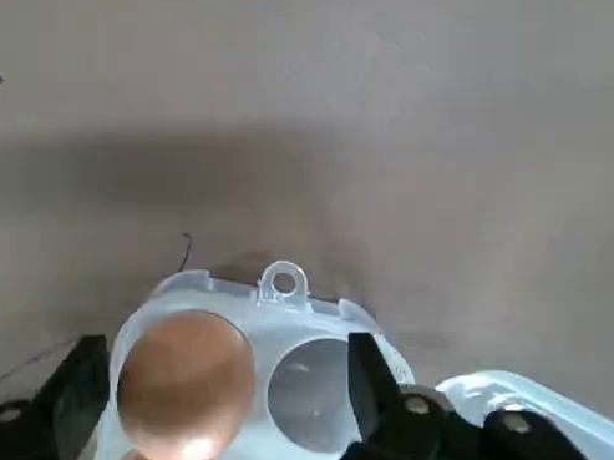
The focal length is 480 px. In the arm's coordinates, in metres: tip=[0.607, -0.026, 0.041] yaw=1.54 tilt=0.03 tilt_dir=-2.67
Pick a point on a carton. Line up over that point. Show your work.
Carton: pixel (269, 372)
Where the gripper would land: (231, 343)
Offset right in the image ~ 0.012 m
Offset up in the image ~ -0.011 m
Image right, in the arm's axes = (cos(yaw), sin(yaw)) = (cos(1.54), sin(1.54)) = (0.031, 1.000)
Image up, in the arm's axes = (-sin(yaw), cos(yaw)) = (-1.000, 0.031)
Move = offset right * image right + offset up * image up = 0.012 * (0.031, 1.000) + (-0.011) * (-1.000, 0.031) = (0.011, 0.012) m
Goal = tip + move = (0.607, -0.026) + (0.011, 0.012) = (0.618, -0.014) m
Distance to move = sqrt(0.011**2 + 0.012**2) = 0.016 m
Lined up before the move (within 0.02 m)? 0.016 < 0.02, so yes
